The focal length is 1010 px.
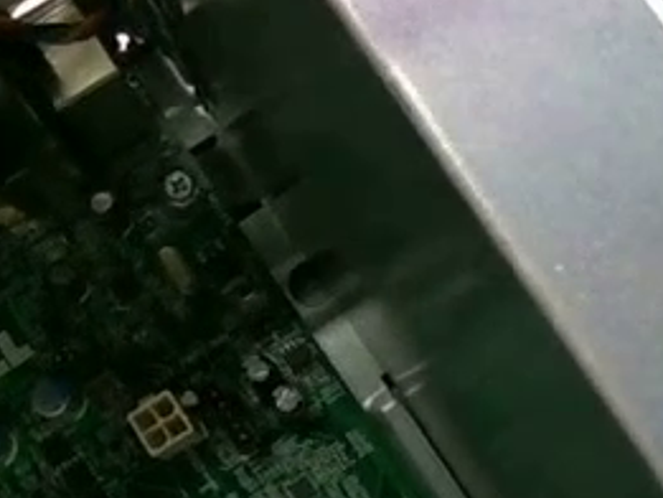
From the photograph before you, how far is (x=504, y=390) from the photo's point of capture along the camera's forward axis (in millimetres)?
103

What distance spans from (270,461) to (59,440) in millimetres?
43

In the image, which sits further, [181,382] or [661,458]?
[181,382]

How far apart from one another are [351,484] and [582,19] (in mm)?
147

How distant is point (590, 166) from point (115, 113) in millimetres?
152

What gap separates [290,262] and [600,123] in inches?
6.04

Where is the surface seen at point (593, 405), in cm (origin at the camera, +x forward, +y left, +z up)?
(7.1, -1.9, -1.1)

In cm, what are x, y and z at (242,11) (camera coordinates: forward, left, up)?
(11.5, 0.9, 2.5)

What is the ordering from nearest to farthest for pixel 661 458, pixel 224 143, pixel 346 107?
1. pixel 661 458
2. pixel 346 107
3. pixel 224 143

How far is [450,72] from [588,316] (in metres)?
0.020

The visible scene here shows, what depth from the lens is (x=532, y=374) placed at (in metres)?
0.084

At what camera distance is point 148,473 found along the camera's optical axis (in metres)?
0.207

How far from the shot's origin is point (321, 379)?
210mm

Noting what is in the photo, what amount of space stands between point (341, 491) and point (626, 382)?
5.69 inches

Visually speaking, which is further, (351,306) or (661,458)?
(351,306)

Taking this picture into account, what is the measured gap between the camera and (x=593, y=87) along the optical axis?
0.072 metres

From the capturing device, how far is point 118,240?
22.0 cm

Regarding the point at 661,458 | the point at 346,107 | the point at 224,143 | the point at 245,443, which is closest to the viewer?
the point at 661,458

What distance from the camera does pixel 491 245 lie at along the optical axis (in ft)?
0.234

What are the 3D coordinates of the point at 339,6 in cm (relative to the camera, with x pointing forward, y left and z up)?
(7.5, -0.1, 1.7)

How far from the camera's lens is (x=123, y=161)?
0.223 meters

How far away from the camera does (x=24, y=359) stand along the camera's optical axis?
213 mm

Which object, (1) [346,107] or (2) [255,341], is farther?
(2) [255,341]
